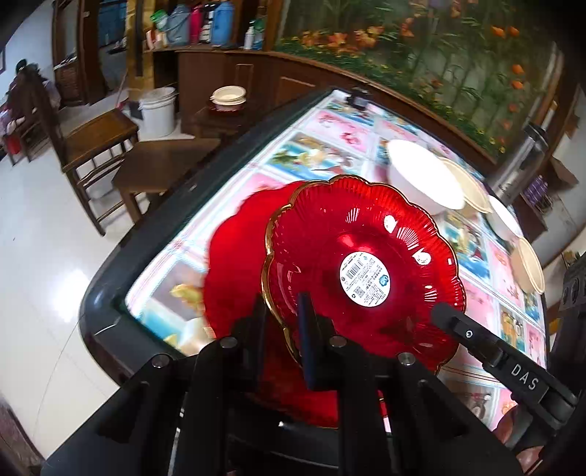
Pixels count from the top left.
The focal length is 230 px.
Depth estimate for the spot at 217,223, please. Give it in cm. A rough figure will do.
22 cm

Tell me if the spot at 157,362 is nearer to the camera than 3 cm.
nope

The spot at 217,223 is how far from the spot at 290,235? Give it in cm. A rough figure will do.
10 cm

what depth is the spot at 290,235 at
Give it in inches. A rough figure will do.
6 in

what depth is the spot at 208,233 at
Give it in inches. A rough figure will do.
8 in

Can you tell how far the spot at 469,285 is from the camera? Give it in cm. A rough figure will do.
24 cm

